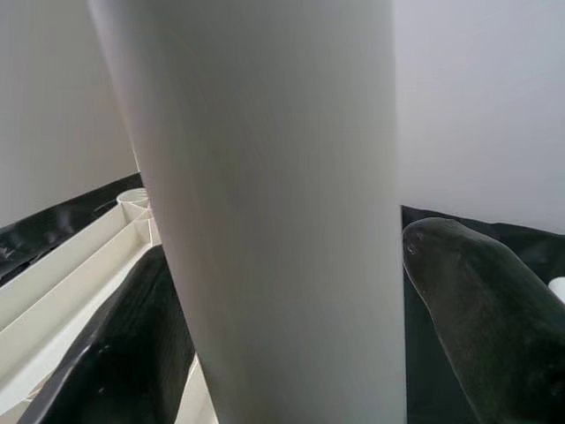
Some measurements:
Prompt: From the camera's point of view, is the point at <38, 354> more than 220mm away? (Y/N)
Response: Y

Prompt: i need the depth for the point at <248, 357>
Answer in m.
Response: Looks like 0.060m.

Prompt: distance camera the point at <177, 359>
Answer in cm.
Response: Looks like 6.9cm.

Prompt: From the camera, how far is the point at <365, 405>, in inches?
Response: It's about 2.5in away.

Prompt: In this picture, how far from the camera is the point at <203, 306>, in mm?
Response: Estimated at 61mm.

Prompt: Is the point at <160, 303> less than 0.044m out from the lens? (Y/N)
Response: N

